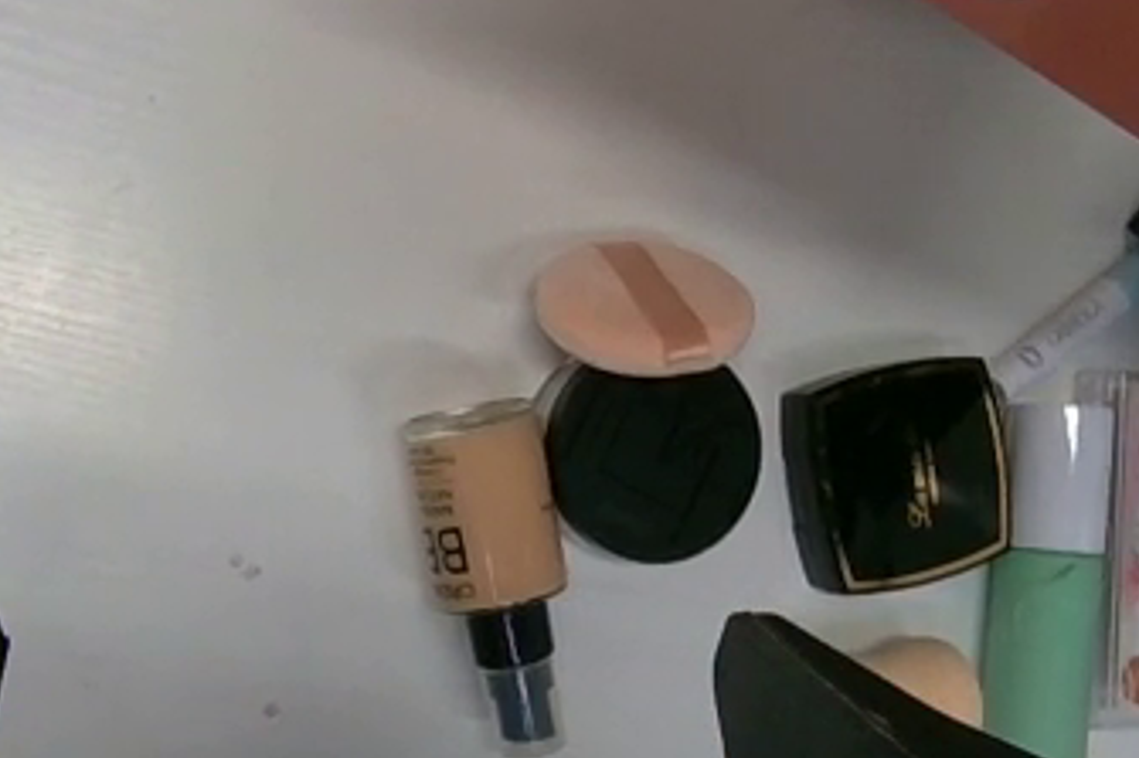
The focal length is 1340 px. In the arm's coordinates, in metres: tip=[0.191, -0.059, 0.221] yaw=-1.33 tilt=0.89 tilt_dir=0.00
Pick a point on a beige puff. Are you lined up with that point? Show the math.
Beige puff: pixel (644, 300)
Where the gripper would land if lowered straight down: (157, 520)
Gap right in the image: about 0.124 m
Gap up in the image: about 0.059 m
Image right, in the arm's axes = (cos(yaw), sin(yaw)) = (cos(-1.33), sin(-1.33)) = (0.238, -0.971)
Image up, in the arm's axes = (-sin(yaw), cos(yaw)) = (0.971, 0.238)
Move = gap right * image right + gap up * image up = 0.124 * (0.238, -0.971) + 0.059 * (0.971, 0.238) = (0.087, -0.106) m
Target = tip + move = (0.191, -0.059) + (0.087, -0.106) = (0.278, -0.165) m
Distance to move = sqrt(0.087^2 + (-0.106)^2) = 0.137 m
Lined up (within 0.02 m)? 0.137 >= 0.02, so no
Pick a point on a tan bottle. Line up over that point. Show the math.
Tan bottle: pixel (481, 535)
Where the gripper would land if lowered straight down: (157, 520)
Gap right in the image: about 0.080 m
Gap up in the image: about -0.003 m
Image right, in the arm's axes = (cos(yaw), sin(yaw)) = (cos(-1.33), sin(-1.33)) = (0.238, -0.971)
Image up, in the arm's axes = (-sin(yaw), cos(yaw)) = (0.971, 0.238)
Move = gap right * image right + gap up * image up = 0.080 * (0.238, -0.971) + (-0.003) * (0.971, 0.238) = (0.016, -0.078) m
Target = tip + move = (0.191, -0.059) + (0.016, -0.078) = (0.207, -0.137) m
Distance to move = sqrt(0.016^2 + (-0.078)^2) = 0.080 m
Lined up already (within 0.02 m)? 0.080 >= 0.02, so no
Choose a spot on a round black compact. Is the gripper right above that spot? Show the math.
Round black compact: pixel (651, 467)
Where the gripper would land if lowered straight down: (157, 520)
Gap right in the image: about 0.129 m
Gap up in the image: about 0.015 m
Image right, in the arm's axes = (cos(yaw), sin(yaw)) = (cos(-1.33), sin(-1.33)) = (0.238, -0.971)
Image up, in the arm's axes = (-sin(yaw), cos(yaw)) = (0.971, 0.238)
Move = gap right * image right + gap up * image up = 0.129 * (0.238, -0.971) + 0.015 * (0.971, 0.238) = (0.045, -0.122) m
Target = tip + move = (0.191, -0.059) + (0.045, -0.122) = (0.236, -0.181) m
Distance to move = sqrt(0.045^2 + (-0.122)^2) = 0.130 m
Lined up (within 0.02 m)? 0.130 >= 0.02, so no
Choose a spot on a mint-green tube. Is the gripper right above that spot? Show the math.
Mint-green tube: pixel (1045, 637)
Where the gripper would land if lowered straight down: (157, 520)
Gap right in the image: about 0.267 m
Gap up in the image: about -0.037 m
Image right, in the arm's axes = (cos(yaw), sin(yaw)) = (cos(-1.33), sin(-1.33)) = (0.238, -0.971)
Image up, in the arm's axes = (-sin(yaw), cos(yaw)) = (0.971, 0.238)
Move = gap right * image right + gap up * image up = 0.267 * (0.238, -0.971) + (-0.037) * (0.971, 0.238) = (0.028, -0.268) m
Target = tip + move = (0.191, -0.059) + (0.028, -0.268) = (0.219, -0.327) m
Distance to move = sqrt(0.028^2 + (-0.268)^2) = 0.269 m
Lined up (within 0.02 m)? 0.269 >= 0.02, so no
